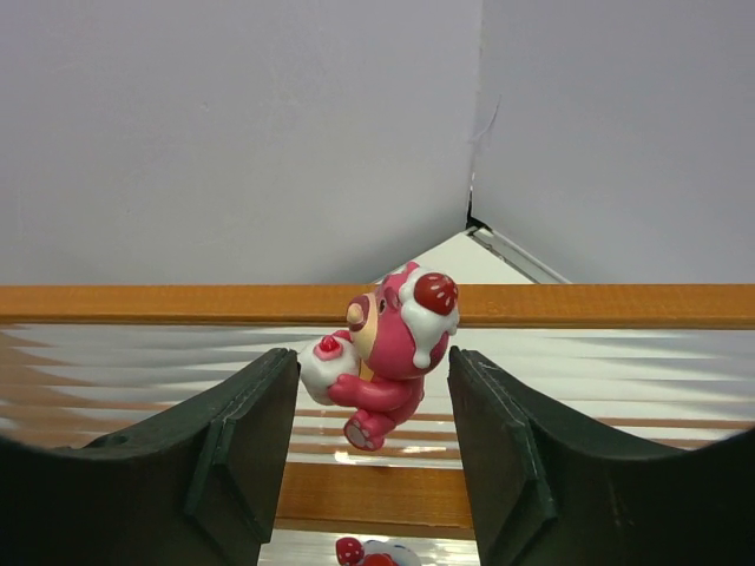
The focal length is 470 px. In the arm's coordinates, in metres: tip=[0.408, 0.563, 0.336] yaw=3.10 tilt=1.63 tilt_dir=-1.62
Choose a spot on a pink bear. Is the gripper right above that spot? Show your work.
Pink bear: pixel (402, 323)
Going straight down, the gripper lands at: (365, 339)
Gap right in the image ≈ 0.012 m
Gap up in the image ≈ -0.003 m
Image right, in the arm's axes = (cos(yaw), sin(yaw)) = (cos(3.10), sin(3.10)) = (-0.999, 0.042)
Image up, in the arm's axes = (-sin(yaw), cos(yaw)) = (-0.042, -0.999)
Move = gap right × image right + gap up × image up = 0.012 × (-0.999, 0.042) + (-0.003) × (-0.042, -0.999) = (-0.012, 0.004) m
New position = tip + move = (0.408, 0.563) + (-0.012, 0.004) = (0.396, 0.567) m
Distance to move = √((-0.012)² + 0.004²) = 0.013 m
Lined up (within 0.02 m)? 0.013 < 0.02, so yes
